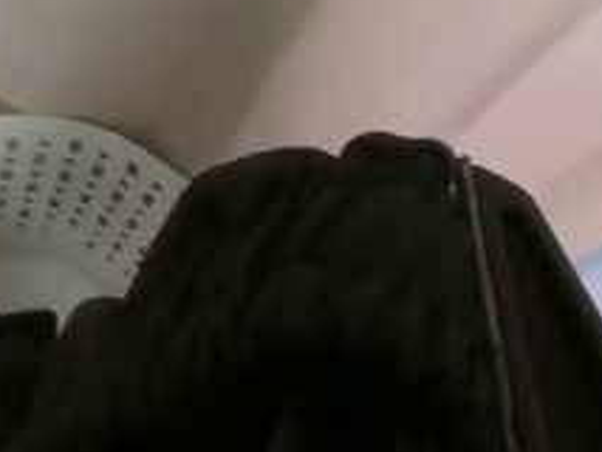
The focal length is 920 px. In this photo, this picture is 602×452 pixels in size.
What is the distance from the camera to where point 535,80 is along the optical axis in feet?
2.386

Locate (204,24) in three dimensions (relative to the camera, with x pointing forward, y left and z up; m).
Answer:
(0.800, 0.081, 0.174)

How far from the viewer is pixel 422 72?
76.2 cm

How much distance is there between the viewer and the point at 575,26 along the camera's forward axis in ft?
2.180

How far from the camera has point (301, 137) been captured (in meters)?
0.896

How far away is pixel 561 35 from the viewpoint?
2.211ft

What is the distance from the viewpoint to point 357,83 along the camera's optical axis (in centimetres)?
79.9

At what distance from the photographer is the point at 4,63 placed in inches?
37.45

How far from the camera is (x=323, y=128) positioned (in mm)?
879

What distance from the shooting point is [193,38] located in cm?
82.3
